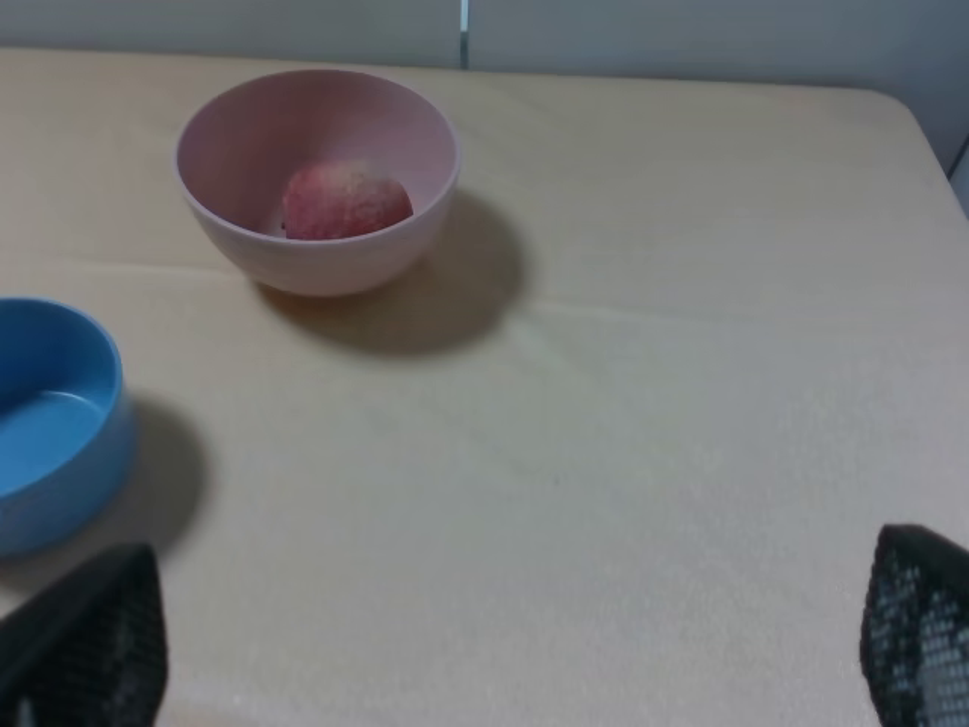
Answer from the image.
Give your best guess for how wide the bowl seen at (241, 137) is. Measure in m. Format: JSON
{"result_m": 0.148}
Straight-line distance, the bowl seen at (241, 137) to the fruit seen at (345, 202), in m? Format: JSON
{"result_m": 0.096}
